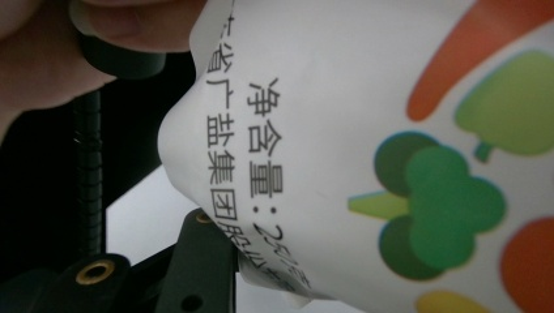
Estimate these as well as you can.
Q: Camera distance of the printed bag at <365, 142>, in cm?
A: 5.0 centimetres, roughly.
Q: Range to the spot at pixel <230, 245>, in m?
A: Estimated at 0.079 metres.
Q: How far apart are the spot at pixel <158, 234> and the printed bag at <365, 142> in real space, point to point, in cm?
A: Somewhere around 31.5 centimetres.
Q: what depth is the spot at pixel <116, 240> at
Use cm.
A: Maybe 34.7 centimetres.
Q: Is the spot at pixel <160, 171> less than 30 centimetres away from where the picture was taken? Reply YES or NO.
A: NO.
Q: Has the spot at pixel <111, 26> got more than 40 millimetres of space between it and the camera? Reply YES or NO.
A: YES.
